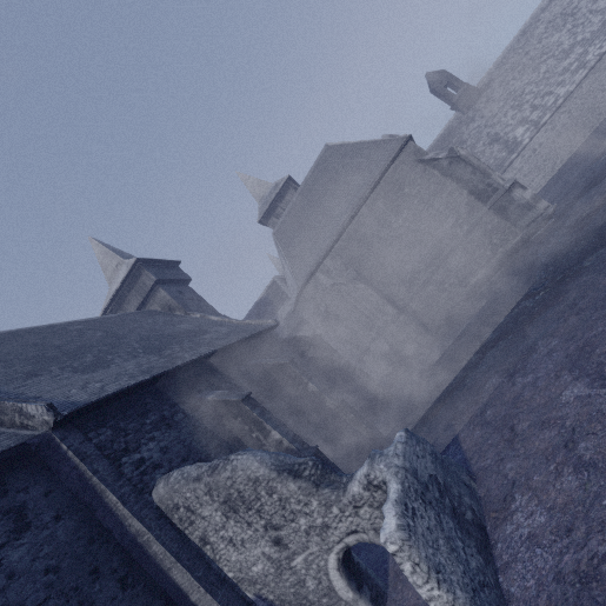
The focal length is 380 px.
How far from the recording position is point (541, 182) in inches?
1100

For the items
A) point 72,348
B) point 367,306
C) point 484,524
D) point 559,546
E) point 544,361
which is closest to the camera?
point 559,546

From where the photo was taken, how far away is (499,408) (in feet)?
28.0

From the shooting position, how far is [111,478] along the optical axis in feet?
23.7

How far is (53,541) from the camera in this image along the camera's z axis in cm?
627

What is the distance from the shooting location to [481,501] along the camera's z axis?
21.4 feet

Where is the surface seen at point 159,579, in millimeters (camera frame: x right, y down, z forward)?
(-2759, 5309, 6848)

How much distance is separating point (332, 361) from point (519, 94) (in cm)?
2628

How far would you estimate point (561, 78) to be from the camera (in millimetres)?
27939

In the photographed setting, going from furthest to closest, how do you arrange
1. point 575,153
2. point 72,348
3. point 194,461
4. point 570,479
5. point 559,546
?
point 575,153 → point 72,348 → point 194,461 → point 570,479 → point 559,546

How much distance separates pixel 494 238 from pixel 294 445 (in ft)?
47.9

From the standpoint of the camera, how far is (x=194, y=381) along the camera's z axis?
38.4ft

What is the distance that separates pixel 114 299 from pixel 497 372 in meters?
19.8

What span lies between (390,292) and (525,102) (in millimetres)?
19956

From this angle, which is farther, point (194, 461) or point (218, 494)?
point (194, 461)

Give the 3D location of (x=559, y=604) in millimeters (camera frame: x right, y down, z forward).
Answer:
(2764, 3259, 4043)

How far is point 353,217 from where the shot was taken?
2104cm

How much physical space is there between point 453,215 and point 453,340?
6576 millimetres

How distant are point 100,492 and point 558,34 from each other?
1572 inches

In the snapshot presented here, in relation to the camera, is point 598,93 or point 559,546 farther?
point 598,93

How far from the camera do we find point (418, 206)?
19912 mm

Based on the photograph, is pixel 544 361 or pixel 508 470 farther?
pixel 544 361

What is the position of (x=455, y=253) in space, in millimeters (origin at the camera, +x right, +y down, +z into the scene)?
(7698, -2458, 19593)
